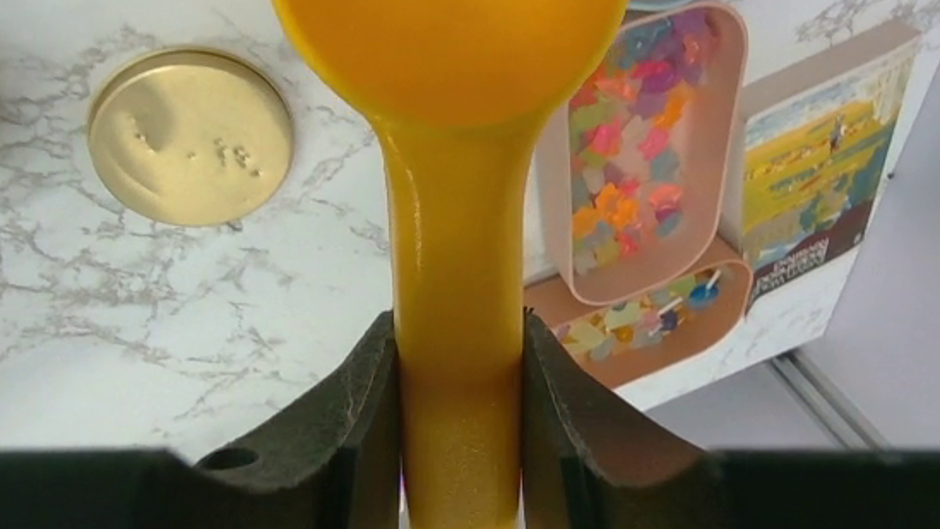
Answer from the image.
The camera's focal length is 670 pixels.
How wide must the gripper open to fit around the glossy gold lid? Reply in plain English. Looks like 8 cm.
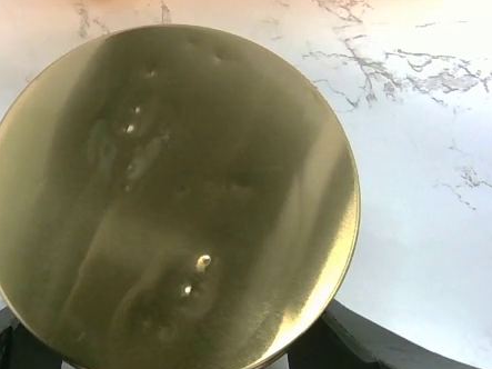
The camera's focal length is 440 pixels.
How wide must the gripper open to fit around the round gold metal tin? Reply in plain English. Looks like 8 cm.
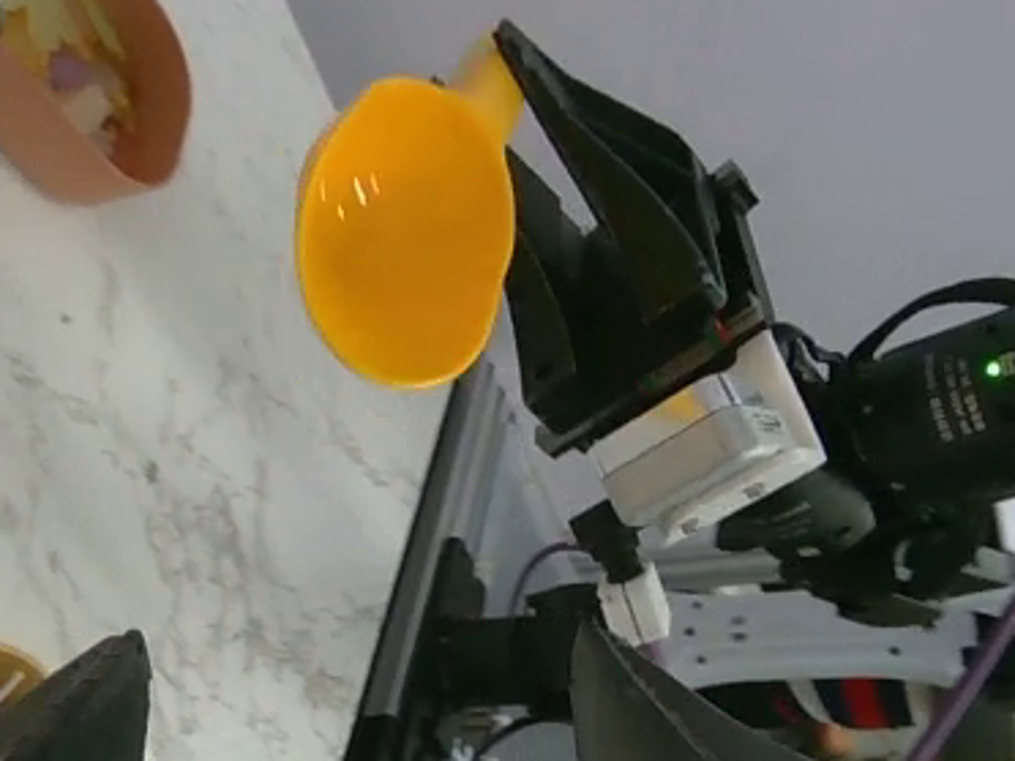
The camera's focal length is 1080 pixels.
How wide must the gripper open to fit around the yellow scoop? Reply in plain English. Looks like 6 cm.
